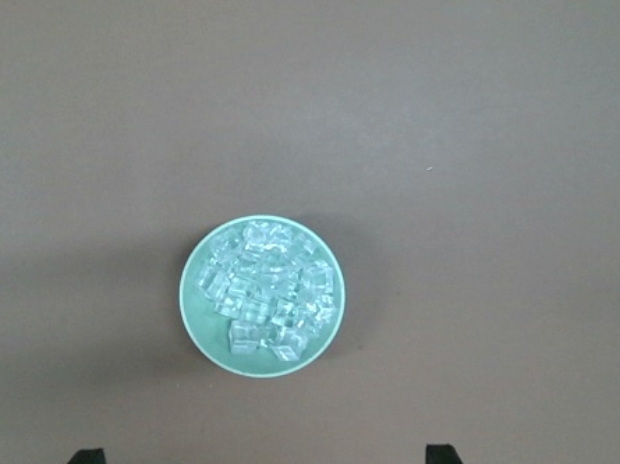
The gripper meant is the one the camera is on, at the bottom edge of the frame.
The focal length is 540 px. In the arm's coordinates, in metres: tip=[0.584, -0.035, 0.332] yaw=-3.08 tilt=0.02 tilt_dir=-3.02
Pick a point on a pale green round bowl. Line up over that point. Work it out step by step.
Pale green round bowl: at (208, 328)
Spot straight below the gripper: (280, 290)
Error right in the picture ≈ -0.060 m
Error up in the picture ≈ -0.028 m
Picture right, in the arm's axes = (cos(yaw), sin(yaw)) = (cos(-3.08), sin(-3.08)) = (-0.998, -0.062)
Picture up, in the arm's axes = (-sin(yaw), cos(yaw)) = (0.062, -0.998)
Move = error right × picture right + error up × picture up = -0.060 × (-0.998, -0.062) + (-0.028) × (0.062, -0.998) = (0.058, 0.032) m
Goal = tip + move = (0.584, -0.035) + (0.058, 0.032) = (0.642, -0.003) m
Length of the move = √(0.058² + 0.032²) = 0.066 m
Lined up before moving (within 0.02 m)? 0.066 ≥ 0.02, so no
